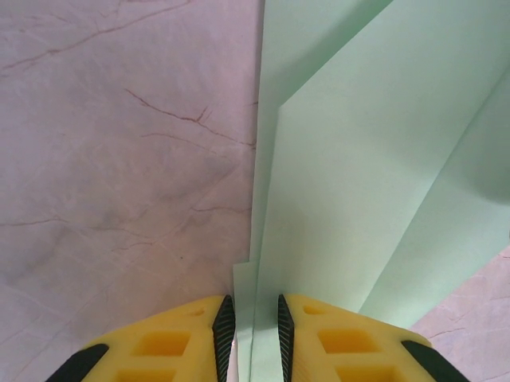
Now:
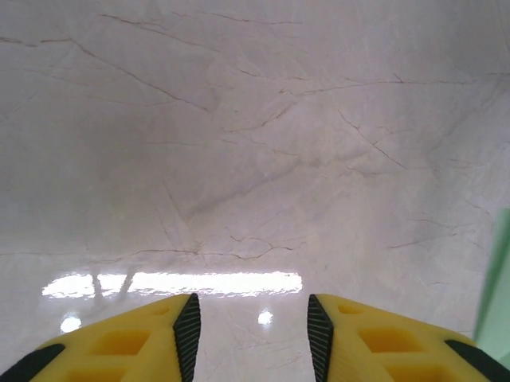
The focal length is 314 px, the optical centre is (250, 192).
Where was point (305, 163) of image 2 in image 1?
[82, 230]
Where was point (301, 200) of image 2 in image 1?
[104, 298]
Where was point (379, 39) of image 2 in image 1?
out of view
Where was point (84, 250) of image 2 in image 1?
out of view
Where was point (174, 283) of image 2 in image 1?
out of view
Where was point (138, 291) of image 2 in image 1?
out of view
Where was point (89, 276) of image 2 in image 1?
out of view
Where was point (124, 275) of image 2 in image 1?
out of view
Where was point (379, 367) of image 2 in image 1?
on the gripper
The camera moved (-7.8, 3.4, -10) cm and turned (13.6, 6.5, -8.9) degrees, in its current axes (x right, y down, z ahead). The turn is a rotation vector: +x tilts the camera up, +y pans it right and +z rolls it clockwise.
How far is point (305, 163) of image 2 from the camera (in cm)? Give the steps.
Same point in image 1: (82, 230)
Lens distortion: small
With the camera's turn undone = (82, 230) rotated by (-13.6, -6.5, 8.9) degrees = (12, 281)
Parallax in x = 12 − 305 = -293 px
Pixels from centre = 12 − 250 = -238 px
Depth = (focal length × move right − pixels from centre × move ahead) / parallax = (314 × (-7.8) − (-238) × (-10)) / (-293) = (-2449.2 − 2380) / (-293) = -4829.2 / (-293) = 16.5 cm
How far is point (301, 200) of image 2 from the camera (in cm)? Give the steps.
Same point in image 1: (104, 298)
Lens distortion: small
With the camera's turn undone = (104, 298) rotated by (-13.6, -6.5, 8.9) degrees = (13, 368)
Parallax in x = 13 − 301 = -288 px
Pixels from centre = 13 − 250 = -237 px
Depth = (focal length × move right − pixels from centre × move ahead) / parallax = (314 × (-7.8) − (-237) × (-10)) / (-288) = (-2449.2 − 2370) / (-288) = -4819.2 / (-288) = 16.7 cm
